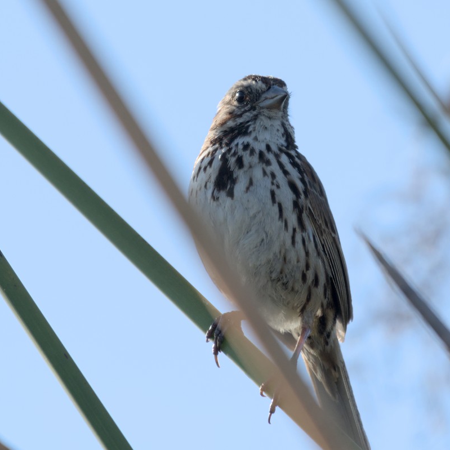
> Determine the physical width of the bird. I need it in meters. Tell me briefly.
Width-wise, the bird comes in at 0.046 metres.
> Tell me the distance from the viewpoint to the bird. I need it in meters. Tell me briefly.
Seen from the camera, the bird lies at a depth of 0.417 metres.
